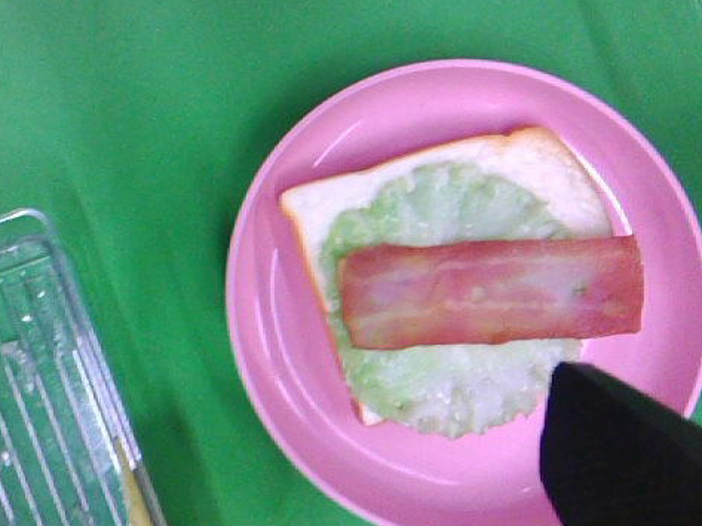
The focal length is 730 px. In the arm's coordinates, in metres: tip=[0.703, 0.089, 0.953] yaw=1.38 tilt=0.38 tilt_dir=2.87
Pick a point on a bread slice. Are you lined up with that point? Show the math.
Bread slice: at (529, 158)
Where the gripper would land: (224, 306)
Error right in the image ≈ 0.134 m
Error up in the image ≈ 0.067 m
Image right, in the arm's axes = (cos(yaw), sin(yaw)) = (cos(1.38), sin(1.38)) = (0.190, 0.982)
Image up, in the arm's axes = (-sin(yaw), cos(yaw)) = (-0.982, 0.190)
Move = error right × image right + error up × image up = 0.134 × (0.190, 0.982) + 0.067 × (-0.982, 0.190) = (-0.040, 0.144) m
Goal = tip + move = (0.703, 0.089) + (-0.040, 0.144) = (0.663, 0.233) m
Distance to move = √((-0.040)² + 0.144²) = 0.149 m
Lined up (within 0.02 m)? 0.149 ≥ 0.02, so no
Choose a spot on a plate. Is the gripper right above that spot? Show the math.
Plate: at (469, 492)
Where the gripper would land: (224, 306)
Error right in the image ≈ 0.112 m
Error up in the image ≈ -0.083 m
Image right, in the arm's axes = (cos(yaw), sin(yaw)) = (cos(1.38), sin(1.38)) = (0.190, 0.982)
Image up, in the arm's axes = (-sin(yaw), cos(yaw)) = (-0.982, 0.190)
Move = error right × image right + error up × image up = 0.112 × (0.190, 0.982) + (-0.083) × (-0.982, 0.190) = (0.103, 0.094) m
Goal = tip + move = (0.703, 0.089) + (0.103, 0.094) = (0.806, 0.183) m
Distance to move = √(0.103² + 0.094²) = 0.139 m
Lined up (within 0.02 m)? 0.139 ≥ 0.02, so no
